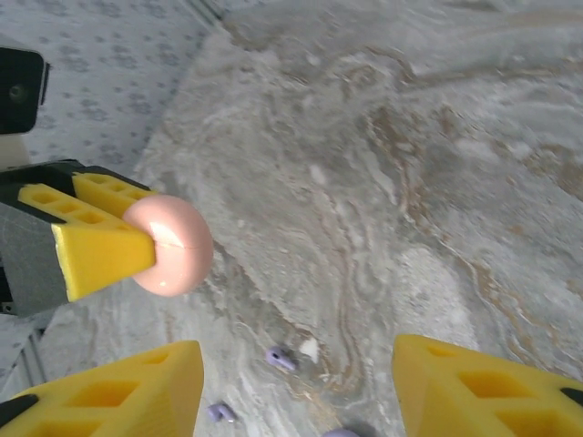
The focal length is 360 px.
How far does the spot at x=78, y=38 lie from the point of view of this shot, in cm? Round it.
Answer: It's 60 cm away.
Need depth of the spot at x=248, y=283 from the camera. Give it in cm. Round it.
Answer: Roughly 39 cm from the viewpoint.
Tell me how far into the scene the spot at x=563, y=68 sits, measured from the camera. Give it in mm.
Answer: Around 270 mm.
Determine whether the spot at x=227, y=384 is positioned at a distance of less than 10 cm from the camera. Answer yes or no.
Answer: no
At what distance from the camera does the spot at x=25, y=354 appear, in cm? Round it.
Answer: Roughly 66 cm.
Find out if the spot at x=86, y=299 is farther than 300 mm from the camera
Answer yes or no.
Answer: yes
